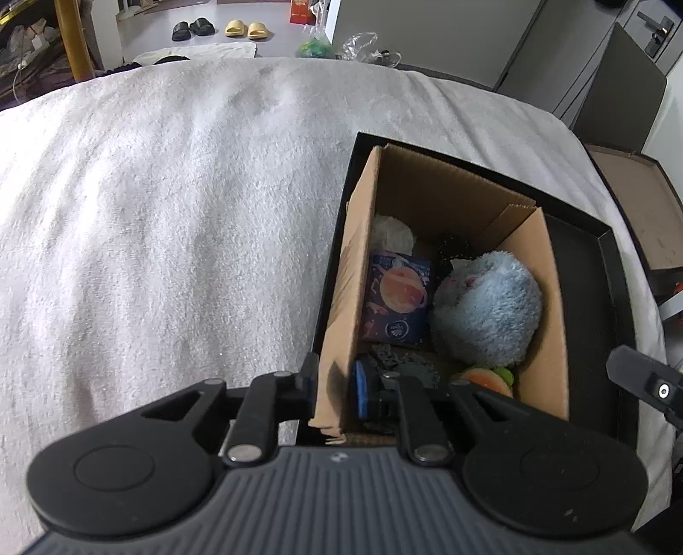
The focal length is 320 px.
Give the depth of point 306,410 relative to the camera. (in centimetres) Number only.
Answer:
10.1
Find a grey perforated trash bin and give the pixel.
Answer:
no grey perforated trash bin visible
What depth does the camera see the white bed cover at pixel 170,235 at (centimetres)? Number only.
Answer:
25.4
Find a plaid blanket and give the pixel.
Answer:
not visible
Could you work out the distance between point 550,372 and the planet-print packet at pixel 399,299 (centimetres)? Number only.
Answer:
11.9
